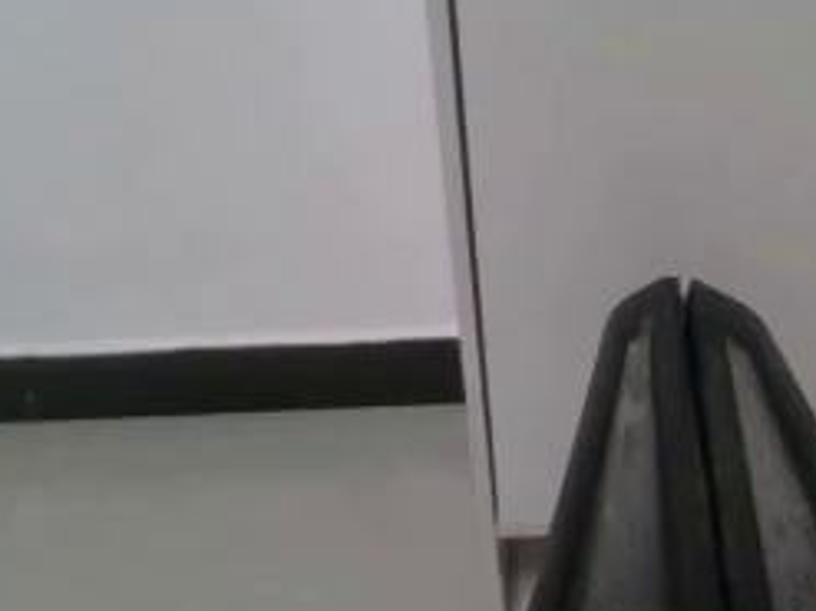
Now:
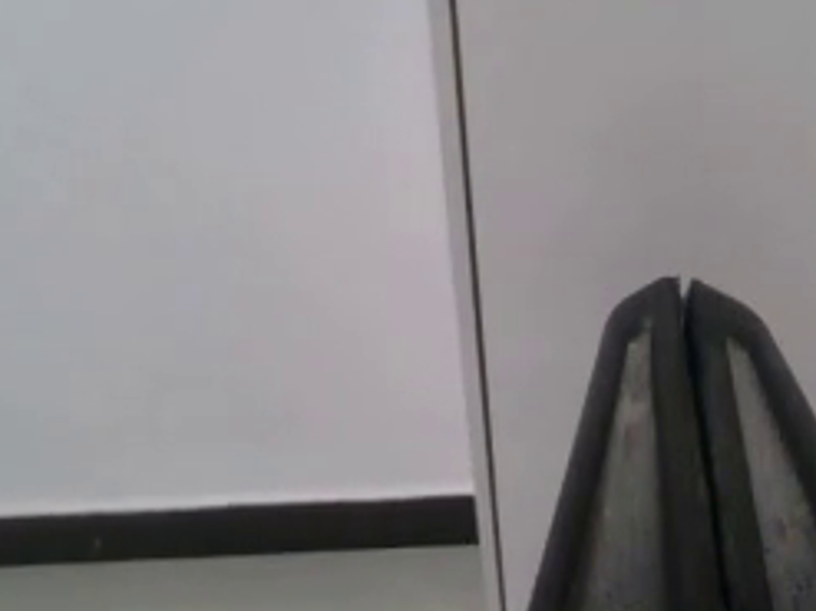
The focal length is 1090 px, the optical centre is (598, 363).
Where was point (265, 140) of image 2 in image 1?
out of view
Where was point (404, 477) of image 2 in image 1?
[378, 315]
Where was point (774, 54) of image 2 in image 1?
out of view
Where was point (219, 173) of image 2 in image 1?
out of view
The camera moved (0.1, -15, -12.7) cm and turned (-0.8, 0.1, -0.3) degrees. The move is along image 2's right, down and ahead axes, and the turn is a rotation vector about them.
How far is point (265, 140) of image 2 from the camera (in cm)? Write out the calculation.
Same point in image 1: out of view, so can't triangulate
Depth ~ 73.3 cm
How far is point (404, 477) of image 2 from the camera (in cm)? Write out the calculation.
Same point in image 1: (378, 315)
Lens distortion: small
With the camera's turn undone = (378, 315) rotated by (0.8, -0.1, 0.3) degrees = (376, 299)
Parallax in y = 299 - 477 = -178 px
Pixels from centre = 299 - 363 = -64 px
Depth = (focal length * move down - pixels from centre * move ahead) / parallax = (1090 * (-15) - (-64) * (-12.7)) / (-178) = (-16350 - 812.8) / (-178) = -17162.8 / (-178) = 96.4 cm
